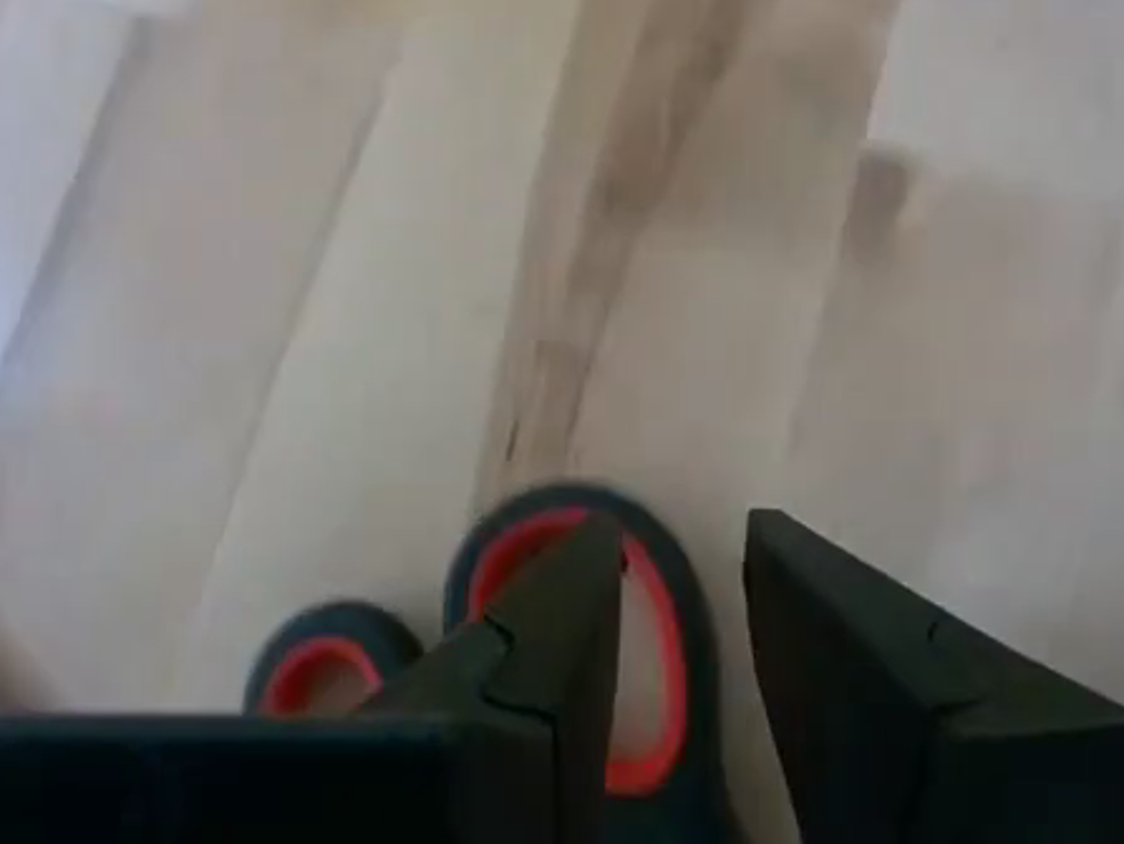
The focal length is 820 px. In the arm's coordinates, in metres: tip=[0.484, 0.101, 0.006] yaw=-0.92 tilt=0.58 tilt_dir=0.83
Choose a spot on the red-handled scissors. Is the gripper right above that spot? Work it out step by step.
Red-handled scissors: pixel (674, 623)
Where the gripper would land: (691, 546)
Error right in the image ≈ -0.003 m
Error up in the image ≈ -0.012 m
Image right, in the arm's axes = (cos(yaw), sin(yaw)) = (cos(-0.92), sin(-0.92)) = (0.606, -0.796)
Image up, in the arm's axes = (-sin(yaw), cos(yaw)) = (0.796, 0.606)
Move = error right * image right + error up * image up = -0.003 * (0.606, -0.796) + (-0.012) * (0.796, 0.606) = (-0.011, -0.005) m
Target = tip + move = (0.484, 0.101) + (-0.011, -0.005) = (0.473, 0.096) m
Distance to move = sqrt((-0.011)^2 + (-0.005)^2) = 0.012 m
Lined up (within 0.02 m)? 0.012 < 0.02, so yes
